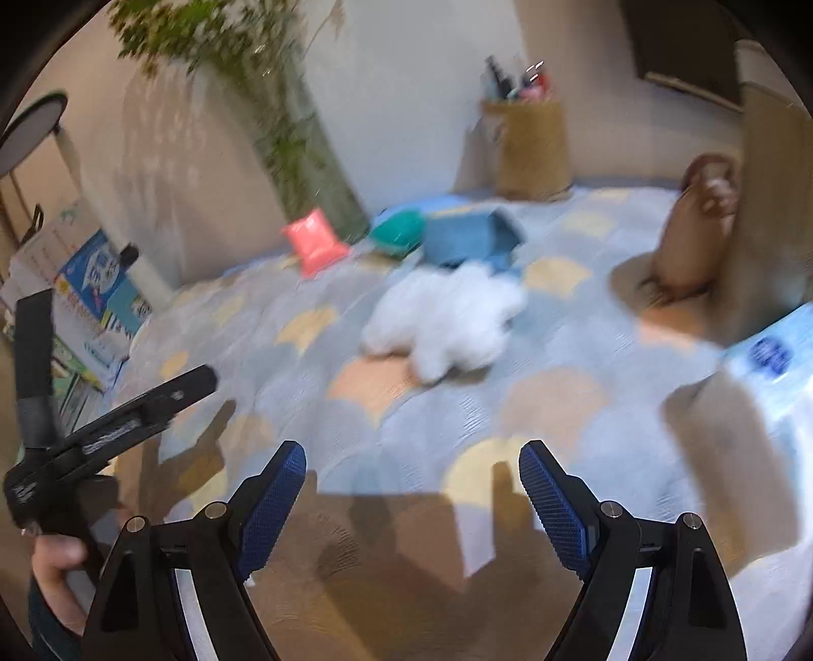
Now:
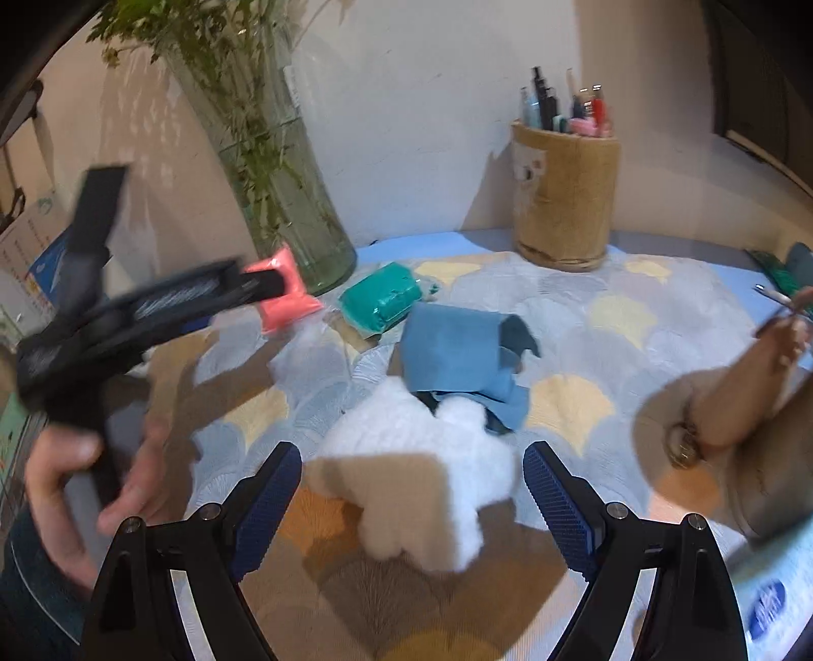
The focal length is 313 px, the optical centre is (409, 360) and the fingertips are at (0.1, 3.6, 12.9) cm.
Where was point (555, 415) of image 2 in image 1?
[544, 280]
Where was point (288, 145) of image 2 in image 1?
[309, 136]
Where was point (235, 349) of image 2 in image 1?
[278, 296]
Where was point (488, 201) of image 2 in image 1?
[470, 166]
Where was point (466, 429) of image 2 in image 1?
[480, 273]
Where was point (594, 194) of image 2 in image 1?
[549, 140]
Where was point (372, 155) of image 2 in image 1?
[374, 141]
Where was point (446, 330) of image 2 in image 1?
[454, 224]
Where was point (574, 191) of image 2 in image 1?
[533, 140]
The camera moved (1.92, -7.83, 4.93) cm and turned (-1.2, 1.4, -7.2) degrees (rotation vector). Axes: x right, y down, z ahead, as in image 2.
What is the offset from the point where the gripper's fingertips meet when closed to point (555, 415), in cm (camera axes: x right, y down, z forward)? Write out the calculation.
Match in image 1: (544, 280)
Lens distortion: too large to triangulate
Estimated depth ≈ 15.6 cm
Right of the camera ≈ 8.0 cm
Down from the camera ≈ 3.0 cm
Offset = (right, down, depth) - fingertips = (8.0, 3.0, 15.6) - (0.1, 3.6, 12.9) = (7.9, -0.6, 2.7) cm
Between the fingers? no
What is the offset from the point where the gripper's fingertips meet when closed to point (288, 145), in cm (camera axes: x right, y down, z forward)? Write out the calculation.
Match in image 1: (309, 136)
Lens distortion: too large to triangulate
Estimated depth ≈ 19.7 cm
Right of the camera ≈ -9.9 cm
Down from the camera ≈ -17.5 cm
Offset = (right, down, depth) - fingertips = (-9.9, -17.5, 19.7) - (0.1, 3.6, 12.9) = (-10.0, -21.1, 6.8) cm
Between the fingers? no
